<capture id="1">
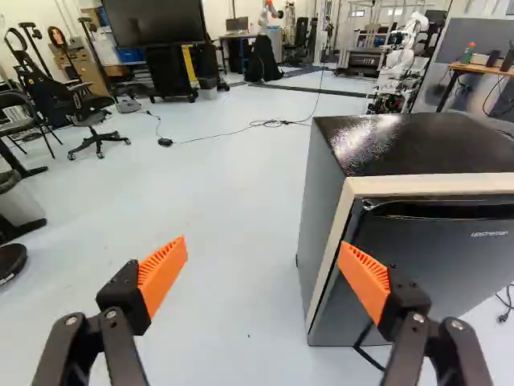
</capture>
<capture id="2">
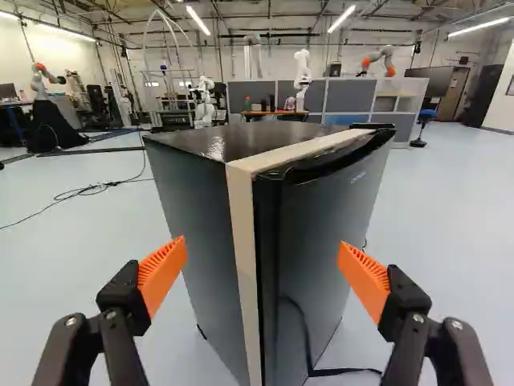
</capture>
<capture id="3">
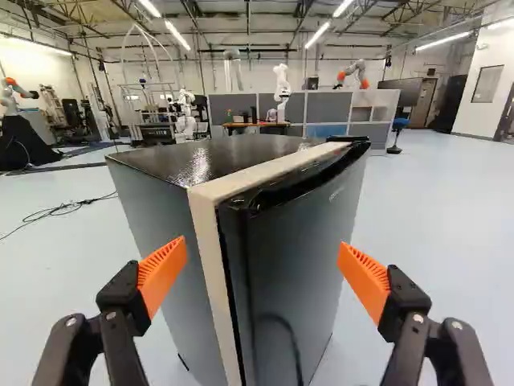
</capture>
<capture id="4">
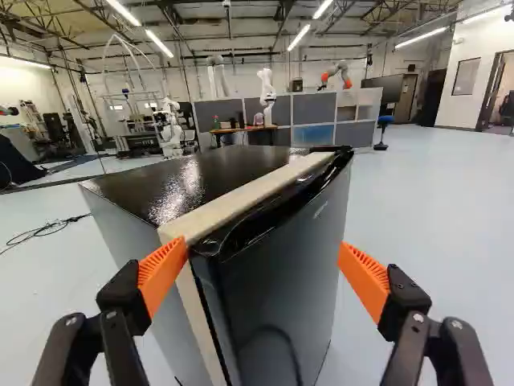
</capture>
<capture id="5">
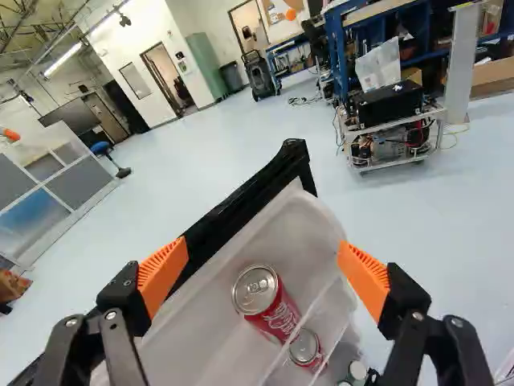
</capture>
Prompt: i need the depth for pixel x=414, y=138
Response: 1169 mm

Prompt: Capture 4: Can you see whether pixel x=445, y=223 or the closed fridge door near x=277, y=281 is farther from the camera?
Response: Pixel x=445, y=223

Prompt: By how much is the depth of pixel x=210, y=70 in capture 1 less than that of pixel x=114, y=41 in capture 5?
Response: 1876 mm

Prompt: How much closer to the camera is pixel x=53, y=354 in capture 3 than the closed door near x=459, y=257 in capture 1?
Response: 290 mm

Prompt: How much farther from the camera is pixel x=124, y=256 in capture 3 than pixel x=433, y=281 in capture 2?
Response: 263 mm

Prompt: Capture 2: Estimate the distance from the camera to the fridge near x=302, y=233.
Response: 272 mm

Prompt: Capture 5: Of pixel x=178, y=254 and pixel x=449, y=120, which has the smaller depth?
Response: Pixel x=178, y=254

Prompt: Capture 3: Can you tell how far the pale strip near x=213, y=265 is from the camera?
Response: 240 mm

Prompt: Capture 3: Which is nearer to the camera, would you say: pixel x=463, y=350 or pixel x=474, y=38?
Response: Pixel x=463, y=350

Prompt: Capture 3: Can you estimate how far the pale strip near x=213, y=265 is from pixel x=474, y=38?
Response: 10895 mm

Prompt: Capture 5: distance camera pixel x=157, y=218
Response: 2016 mm

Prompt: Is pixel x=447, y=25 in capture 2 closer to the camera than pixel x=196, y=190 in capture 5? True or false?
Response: False

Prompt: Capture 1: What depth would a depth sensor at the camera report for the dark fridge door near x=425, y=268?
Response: 397 mm

